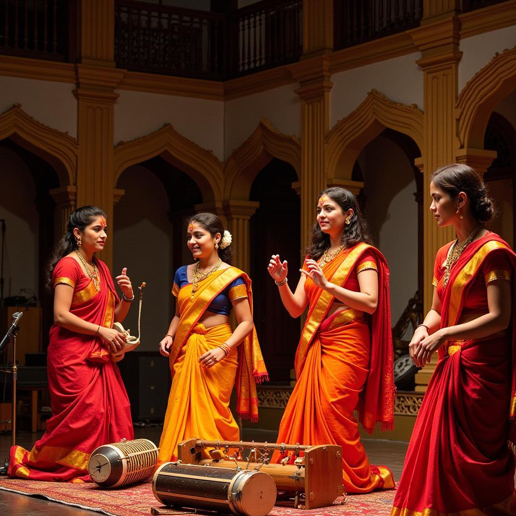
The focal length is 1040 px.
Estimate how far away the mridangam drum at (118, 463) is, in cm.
550.8
